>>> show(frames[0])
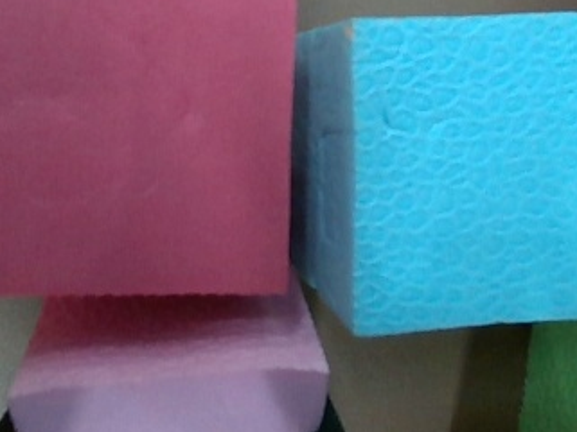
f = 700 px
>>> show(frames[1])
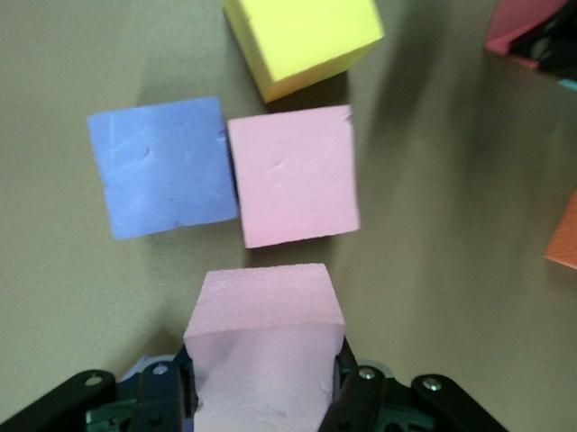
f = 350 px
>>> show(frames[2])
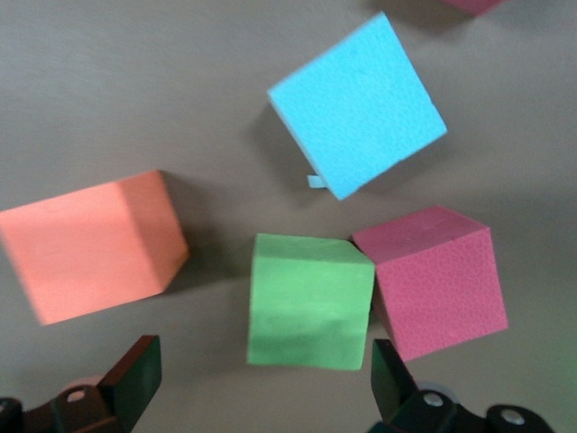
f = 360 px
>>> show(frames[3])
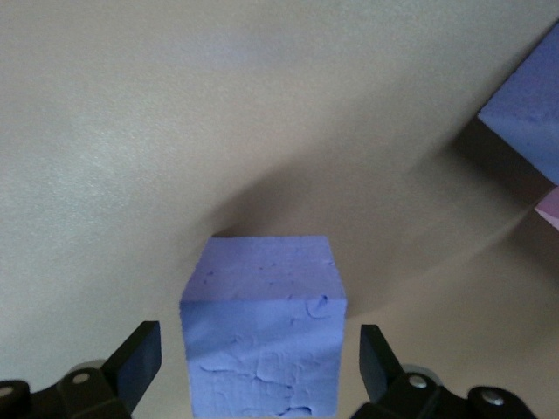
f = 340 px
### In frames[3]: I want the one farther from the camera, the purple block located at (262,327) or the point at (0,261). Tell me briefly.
Farther: the point at (0,261)

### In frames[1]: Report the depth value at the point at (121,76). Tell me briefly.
The camera is 21 cm from the point at (121,76).

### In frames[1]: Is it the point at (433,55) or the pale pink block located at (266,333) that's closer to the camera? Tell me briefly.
The pale pink block located at (266,333) is closest.

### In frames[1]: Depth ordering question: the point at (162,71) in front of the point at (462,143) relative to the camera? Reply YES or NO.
YES

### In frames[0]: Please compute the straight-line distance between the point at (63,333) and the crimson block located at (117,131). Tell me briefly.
Around 4 cm.

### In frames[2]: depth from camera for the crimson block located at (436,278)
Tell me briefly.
18 cm.

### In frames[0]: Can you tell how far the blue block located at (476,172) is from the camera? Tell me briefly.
Roughly 13 cm from the viewpoint.

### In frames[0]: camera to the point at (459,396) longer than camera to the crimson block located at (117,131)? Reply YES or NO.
YES

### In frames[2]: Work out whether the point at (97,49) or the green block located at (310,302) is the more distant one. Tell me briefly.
Farther: the point at (97,49)

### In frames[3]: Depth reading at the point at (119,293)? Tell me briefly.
Estimated at 19 cm.

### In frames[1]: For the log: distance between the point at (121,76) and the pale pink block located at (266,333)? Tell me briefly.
That's roughly 18 cm.

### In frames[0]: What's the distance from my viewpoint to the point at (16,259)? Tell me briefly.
Depth: 12 cm.

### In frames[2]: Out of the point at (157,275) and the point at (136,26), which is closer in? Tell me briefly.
The point at (157,275) is closest.

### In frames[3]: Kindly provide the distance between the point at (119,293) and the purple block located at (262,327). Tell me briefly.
My estimate is 10 cm.

